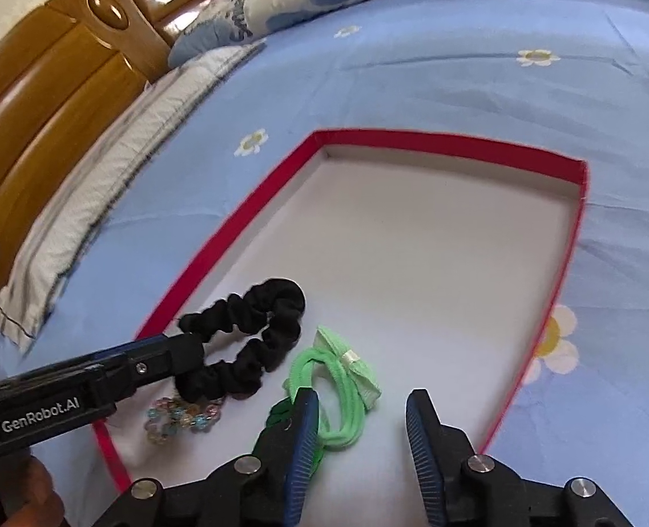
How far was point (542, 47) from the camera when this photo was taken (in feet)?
0.890

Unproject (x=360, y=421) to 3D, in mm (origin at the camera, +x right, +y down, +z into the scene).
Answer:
(15, 69, 142)

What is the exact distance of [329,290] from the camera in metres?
0.201

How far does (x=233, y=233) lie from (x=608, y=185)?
0.257 m

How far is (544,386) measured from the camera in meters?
0.119

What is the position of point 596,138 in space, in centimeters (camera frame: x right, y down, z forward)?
(18.4, -9.6, 18.1)

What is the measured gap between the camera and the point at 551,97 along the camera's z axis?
0.222 metres

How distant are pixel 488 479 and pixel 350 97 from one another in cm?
36.0

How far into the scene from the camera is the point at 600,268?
136mm

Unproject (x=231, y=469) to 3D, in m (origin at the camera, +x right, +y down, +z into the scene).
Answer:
(-0.023, 0.048, 0.072)

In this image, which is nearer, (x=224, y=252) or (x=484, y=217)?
(x=484, y=217)

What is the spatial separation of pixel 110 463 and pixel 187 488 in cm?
14.7

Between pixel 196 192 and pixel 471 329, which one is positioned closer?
pixel 471 329

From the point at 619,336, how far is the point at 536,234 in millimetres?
71

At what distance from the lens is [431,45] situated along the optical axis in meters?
0.355

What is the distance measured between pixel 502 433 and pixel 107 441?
23.3 centimetres

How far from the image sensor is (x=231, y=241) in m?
0.254

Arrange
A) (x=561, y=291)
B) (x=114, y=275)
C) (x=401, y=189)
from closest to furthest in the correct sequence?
(x=561, y=291) < (x=401, y=189) < (x=114, y=275)

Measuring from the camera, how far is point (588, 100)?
0.203m

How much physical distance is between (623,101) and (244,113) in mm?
441

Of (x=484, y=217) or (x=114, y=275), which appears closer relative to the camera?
(x=484, y=217)

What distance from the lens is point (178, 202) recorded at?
1.225 feet

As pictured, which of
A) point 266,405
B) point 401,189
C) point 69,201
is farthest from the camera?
point 69,201
